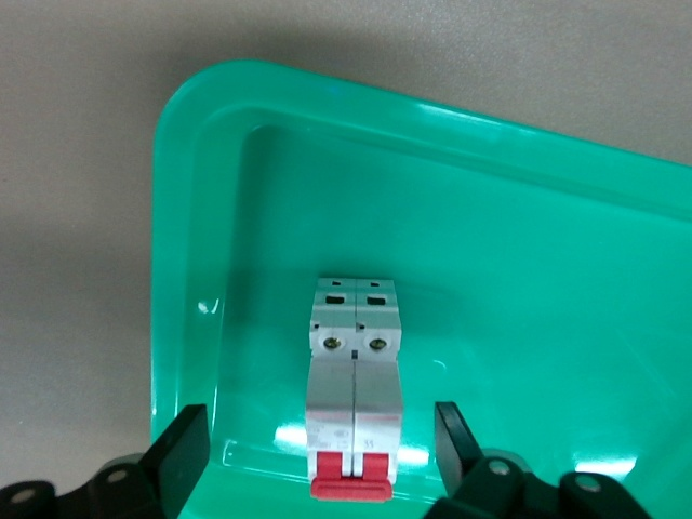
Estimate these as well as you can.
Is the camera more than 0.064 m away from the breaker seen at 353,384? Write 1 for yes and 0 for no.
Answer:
1
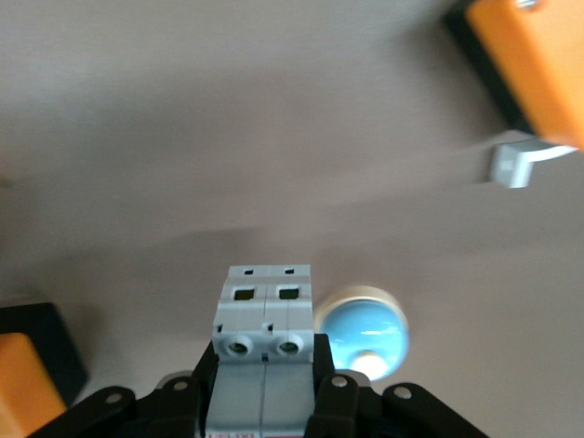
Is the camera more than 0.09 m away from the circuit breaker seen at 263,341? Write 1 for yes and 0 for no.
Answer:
1
